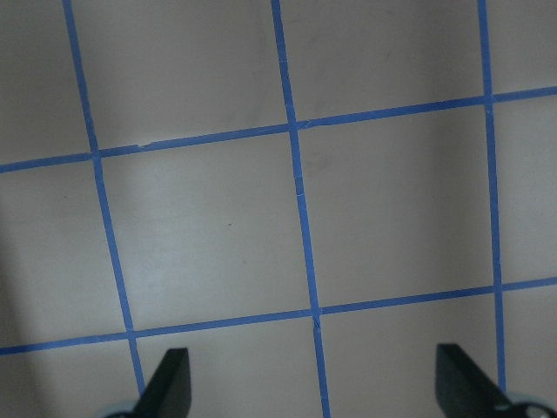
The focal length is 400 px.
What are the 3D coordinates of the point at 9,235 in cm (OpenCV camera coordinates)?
(-34.7, 3.4, 51.6)

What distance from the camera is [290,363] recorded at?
539mm

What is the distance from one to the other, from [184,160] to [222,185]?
0.182ft

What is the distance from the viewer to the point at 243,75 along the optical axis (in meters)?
0.482

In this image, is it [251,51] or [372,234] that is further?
[372,234]

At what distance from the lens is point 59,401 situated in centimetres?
55.2

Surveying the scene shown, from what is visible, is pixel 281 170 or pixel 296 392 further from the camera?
pixel 296 392

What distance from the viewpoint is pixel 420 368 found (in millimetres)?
539

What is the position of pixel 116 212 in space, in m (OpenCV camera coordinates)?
(-0.207, 0.005, 0.510)

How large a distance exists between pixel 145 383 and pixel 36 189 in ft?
0.956

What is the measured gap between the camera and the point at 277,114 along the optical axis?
1.604 feet

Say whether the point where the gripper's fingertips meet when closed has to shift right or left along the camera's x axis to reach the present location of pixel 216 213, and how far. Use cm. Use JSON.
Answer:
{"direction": "left", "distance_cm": 9.2}

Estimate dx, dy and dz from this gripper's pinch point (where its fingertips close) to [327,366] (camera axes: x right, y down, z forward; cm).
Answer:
(5.1, 15.2, 37.9)

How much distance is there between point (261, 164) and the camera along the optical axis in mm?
499

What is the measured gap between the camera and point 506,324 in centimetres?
52.8

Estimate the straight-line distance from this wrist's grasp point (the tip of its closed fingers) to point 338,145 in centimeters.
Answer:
36.5

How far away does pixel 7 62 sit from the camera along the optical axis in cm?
48.2

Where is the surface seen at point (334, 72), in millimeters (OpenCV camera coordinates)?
(64, -162, 481)

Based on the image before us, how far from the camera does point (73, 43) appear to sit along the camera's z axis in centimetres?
47.8

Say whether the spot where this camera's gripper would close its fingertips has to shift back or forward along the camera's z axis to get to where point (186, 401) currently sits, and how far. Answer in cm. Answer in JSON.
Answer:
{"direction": "back", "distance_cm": 2.0}

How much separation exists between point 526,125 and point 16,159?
62.7 centimetres

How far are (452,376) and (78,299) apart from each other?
20.25 inches

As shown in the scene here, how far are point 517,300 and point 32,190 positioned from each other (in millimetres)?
634

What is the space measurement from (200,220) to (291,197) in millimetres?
118

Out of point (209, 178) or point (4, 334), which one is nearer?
point (209, 178)
